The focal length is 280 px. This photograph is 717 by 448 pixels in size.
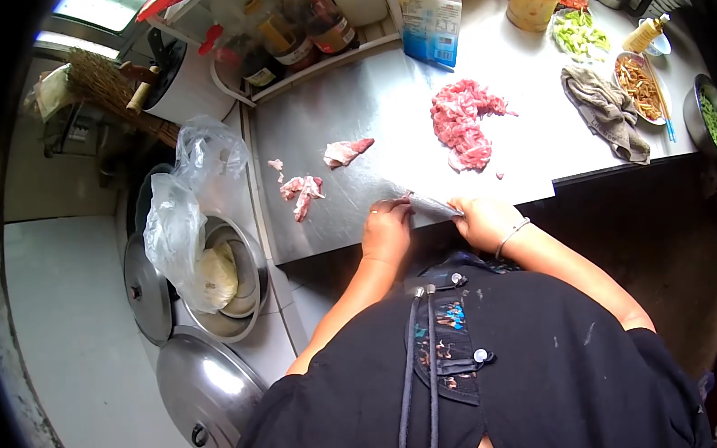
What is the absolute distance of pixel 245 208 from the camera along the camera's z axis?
57.1 centimetres

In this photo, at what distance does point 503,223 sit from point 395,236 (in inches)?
6.62

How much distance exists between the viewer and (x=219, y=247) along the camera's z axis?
0.570 m

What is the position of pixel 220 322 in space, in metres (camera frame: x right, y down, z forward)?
(-0.319, 0.208, 0.545)

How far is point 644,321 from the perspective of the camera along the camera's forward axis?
17.6 centimetres

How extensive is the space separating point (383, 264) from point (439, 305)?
0.193 m

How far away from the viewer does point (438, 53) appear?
1.464 feet

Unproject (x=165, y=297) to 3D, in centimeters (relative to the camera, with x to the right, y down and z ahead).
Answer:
(-56.9, 18.7, 64.1)

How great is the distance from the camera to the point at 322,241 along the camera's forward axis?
556mm

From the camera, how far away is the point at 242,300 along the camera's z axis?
0.587 m

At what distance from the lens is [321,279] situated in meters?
0.733

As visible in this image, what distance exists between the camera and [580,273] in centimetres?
24.5

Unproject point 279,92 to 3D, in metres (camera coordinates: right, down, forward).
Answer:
(-0.200, -0.316, 0.599)

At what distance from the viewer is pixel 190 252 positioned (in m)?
0.443
